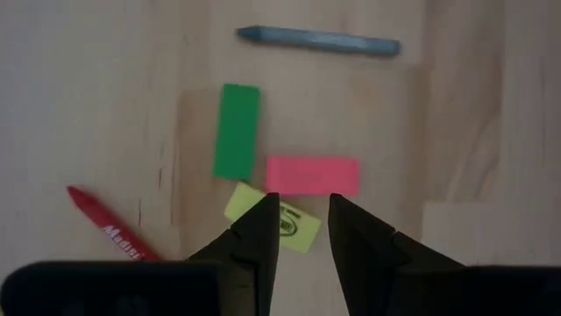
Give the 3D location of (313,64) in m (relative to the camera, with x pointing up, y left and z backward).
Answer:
(0.052, -0.017, -0.155)

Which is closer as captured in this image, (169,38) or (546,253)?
(169,38)

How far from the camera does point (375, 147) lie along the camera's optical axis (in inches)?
6.34

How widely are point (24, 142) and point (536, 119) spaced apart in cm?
28.6

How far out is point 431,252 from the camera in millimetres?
63

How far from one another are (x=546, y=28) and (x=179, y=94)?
0.22 m

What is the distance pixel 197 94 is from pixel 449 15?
150 millimetres

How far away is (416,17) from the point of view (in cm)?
16.0

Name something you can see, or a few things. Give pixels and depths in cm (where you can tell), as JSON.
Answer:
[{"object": "grey crayon", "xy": [320, 39], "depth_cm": 15.1}, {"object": "paper-wrapped red crayon", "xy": [108, 225], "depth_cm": 14.2}, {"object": "yellow eraser", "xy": [280, 219]}, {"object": "green eraser", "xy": [237, 132], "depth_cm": 14.8}]

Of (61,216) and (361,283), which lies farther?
(61,216)

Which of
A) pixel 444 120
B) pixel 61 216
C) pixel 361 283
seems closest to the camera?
pixel 361 283

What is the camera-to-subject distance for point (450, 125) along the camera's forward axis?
16.6 cm

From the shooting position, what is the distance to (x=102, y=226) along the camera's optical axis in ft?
0.47

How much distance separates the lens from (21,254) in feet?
0.47

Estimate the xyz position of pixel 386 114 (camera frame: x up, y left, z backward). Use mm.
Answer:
(26, -59, -161)

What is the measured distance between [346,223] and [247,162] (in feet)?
0.25

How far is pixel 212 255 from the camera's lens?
6.1cm

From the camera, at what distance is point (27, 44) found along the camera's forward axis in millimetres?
138
